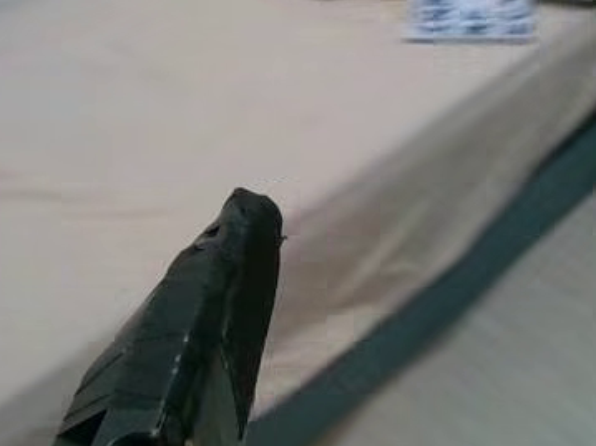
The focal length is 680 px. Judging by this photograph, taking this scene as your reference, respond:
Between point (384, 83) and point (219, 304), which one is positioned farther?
point (384, 83)

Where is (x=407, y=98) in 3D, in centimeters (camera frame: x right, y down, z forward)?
(15.1, -17.0, 91.8)

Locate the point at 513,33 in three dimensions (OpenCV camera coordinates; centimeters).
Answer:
(32.7, -28.6, 98.4)

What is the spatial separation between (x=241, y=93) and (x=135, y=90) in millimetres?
161

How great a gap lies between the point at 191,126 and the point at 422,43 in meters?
0.369

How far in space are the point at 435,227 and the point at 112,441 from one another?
2.996 feet

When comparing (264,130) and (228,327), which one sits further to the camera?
(264,130)

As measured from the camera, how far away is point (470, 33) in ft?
3.283

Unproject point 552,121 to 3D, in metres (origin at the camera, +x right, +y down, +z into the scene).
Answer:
(0.401, -0.158, 1.031)

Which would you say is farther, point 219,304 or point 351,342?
point 351,342

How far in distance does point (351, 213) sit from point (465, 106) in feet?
0.744

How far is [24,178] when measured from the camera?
3.016ft

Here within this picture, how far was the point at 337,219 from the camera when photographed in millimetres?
840

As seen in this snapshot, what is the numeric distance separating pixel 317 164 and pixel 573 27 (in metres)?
0.485

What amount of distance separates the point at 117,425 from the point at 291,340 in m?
0.815

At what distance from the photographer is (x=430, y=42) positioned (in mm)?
1010

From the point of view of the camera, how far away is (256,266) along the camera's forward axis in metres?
0.094

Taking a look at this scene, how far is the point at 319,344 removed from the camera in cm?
90.1

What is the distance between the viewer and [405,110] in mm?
902

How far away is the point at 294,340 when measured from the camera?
87.4cm

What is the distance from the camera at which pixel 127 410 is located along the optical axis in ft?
0.223
